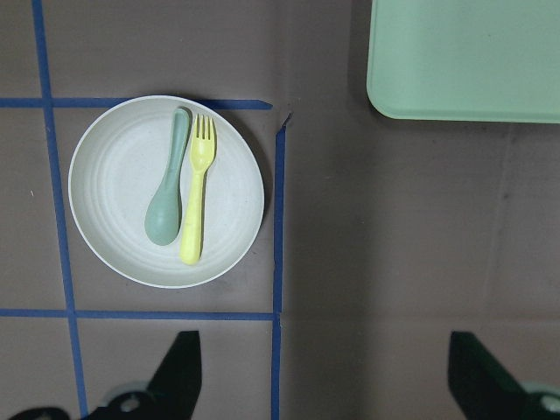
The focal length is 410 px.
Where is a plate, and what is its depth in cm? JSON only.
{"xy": [119, 159], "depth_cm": 43.9}
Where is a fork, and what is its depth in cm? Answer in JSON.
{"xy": [203, 142], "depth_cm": 42.4}
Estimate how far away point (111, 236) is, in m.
0.457
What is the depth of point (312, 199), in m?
0.452
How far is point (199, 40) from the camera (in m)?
0.411
